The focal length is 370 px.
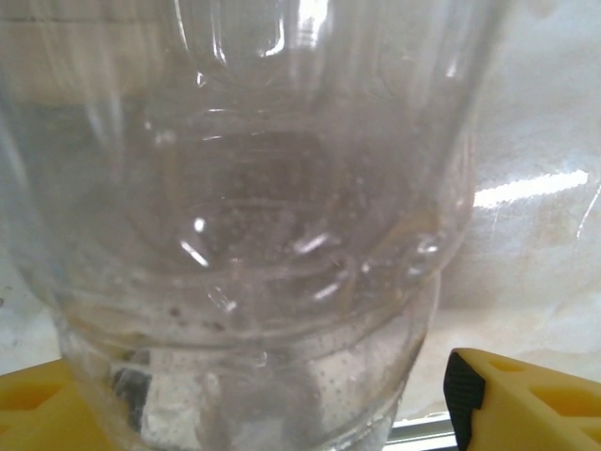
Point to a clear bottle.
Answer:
(282, 207)

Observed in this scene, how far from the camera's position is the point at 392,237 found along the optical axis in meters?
0.097

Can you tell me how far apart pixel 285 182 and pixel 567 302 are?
3.56 inches

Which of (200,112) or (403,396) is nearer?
(200,112)

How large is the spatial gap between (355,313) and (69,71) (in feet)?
0.303

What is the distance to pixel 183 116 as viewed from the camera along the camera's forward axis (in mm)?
88

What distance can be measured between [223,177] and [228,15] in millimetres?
36

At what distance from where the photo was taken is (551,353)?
0.378 ft

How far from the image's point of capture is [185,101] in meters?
0.088

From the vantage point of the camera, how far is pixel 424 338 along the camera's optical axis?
0.113m

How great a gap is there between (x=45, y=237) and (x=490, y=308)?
13.0 centimetres

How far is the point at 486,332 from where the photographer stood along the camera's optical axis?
0.113 m

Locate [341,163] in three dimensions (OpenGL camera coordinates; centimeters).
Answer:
(1.2, 1.6, -9.1)

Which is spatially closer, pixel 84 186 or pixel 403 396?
pixel 84 186

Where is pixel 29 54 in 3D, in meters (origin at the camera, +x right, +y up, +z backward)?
(-0.062, 0.041, -0.086)

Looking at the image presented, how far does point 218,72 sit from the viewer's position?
0.085m

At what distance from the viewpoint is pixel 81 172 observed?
9.6cm

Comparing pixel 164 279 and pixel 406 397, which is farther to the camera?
pixel 406 397
